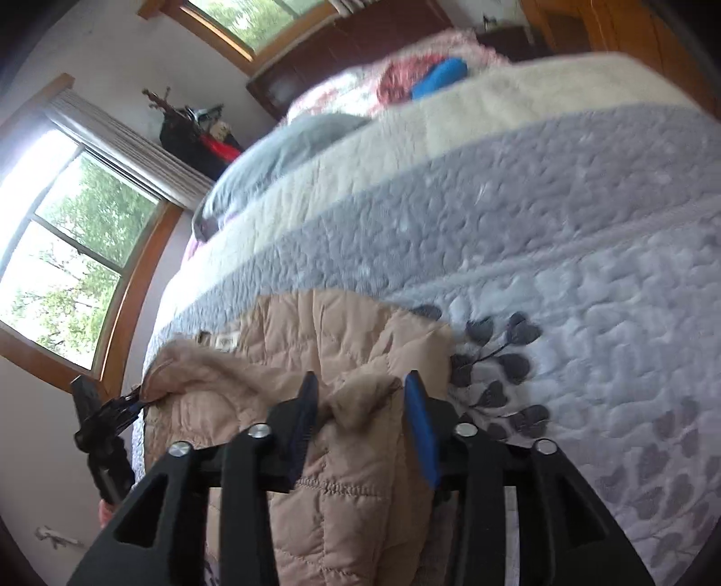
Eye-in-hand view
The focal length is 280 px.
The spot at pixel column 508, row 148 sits 219mm from the camera.
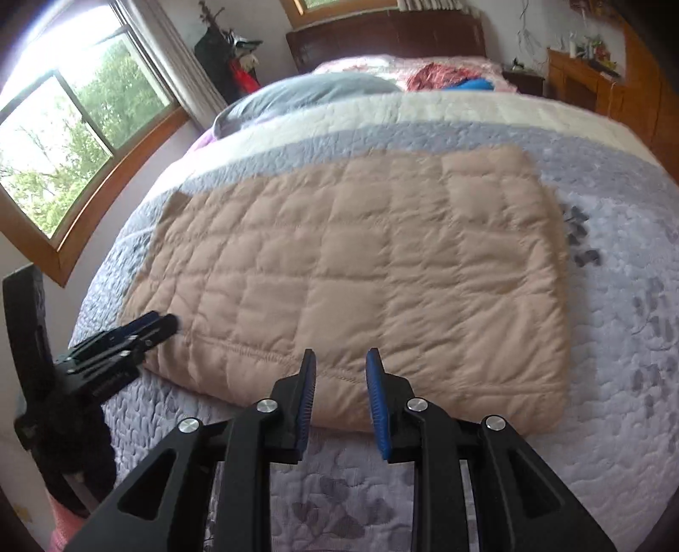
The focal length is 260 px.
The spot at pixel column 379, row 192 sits 253mm from the camera.
